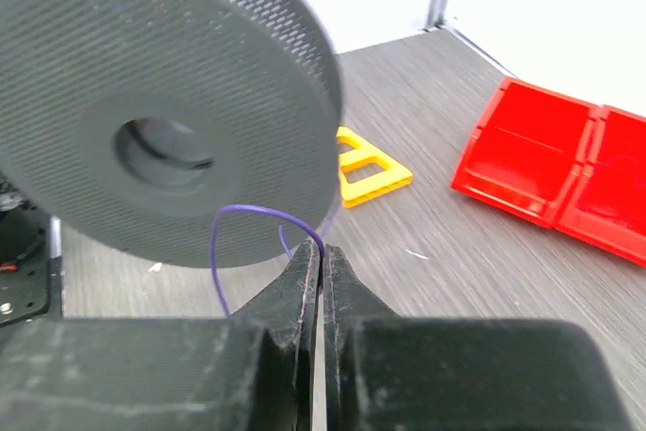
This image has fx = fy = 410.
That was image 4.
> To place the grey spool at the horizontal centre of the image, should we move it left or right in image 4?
right
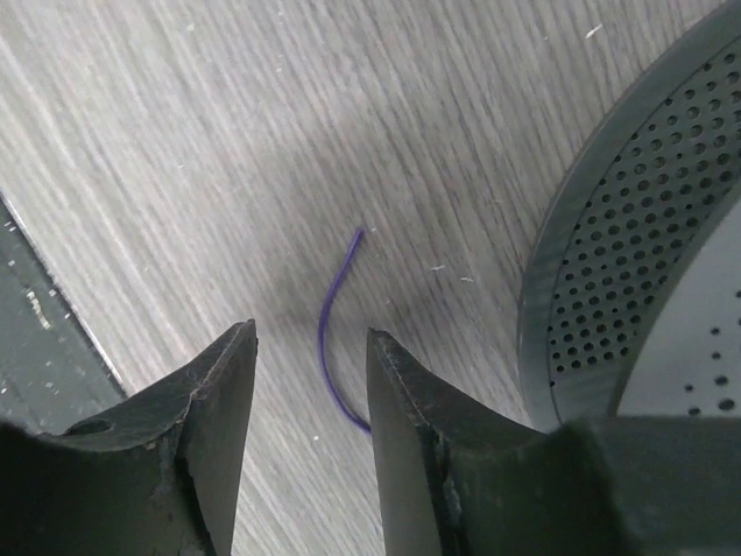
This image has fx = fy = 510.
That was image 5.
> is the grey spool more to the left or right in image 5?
right
